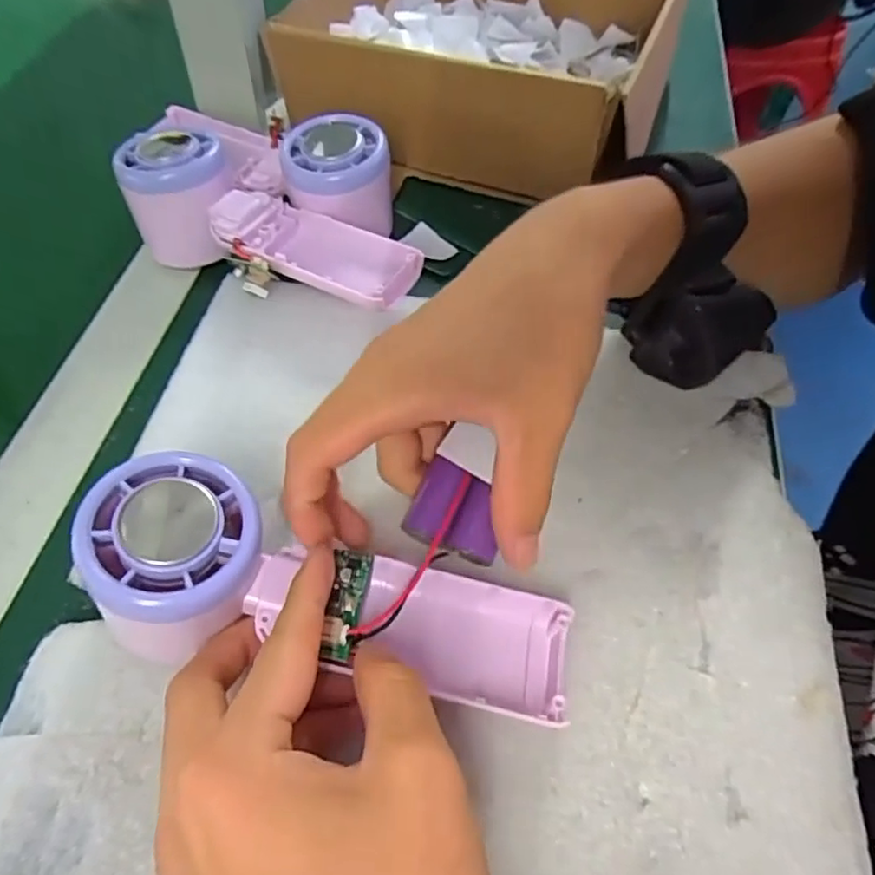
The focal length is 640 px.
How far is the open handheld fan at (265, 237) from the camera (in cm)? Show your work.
Edge pixels: (112, 164), (420, 272)
Actual span: about 16.6 cm
Span in pixels = sqrt((420 - 112)^2 + (272 - 164)^2) = 326 px
Depth = focal length * actual span / span in pixels = 640 * 16.6 / 326 = 32.6 cm
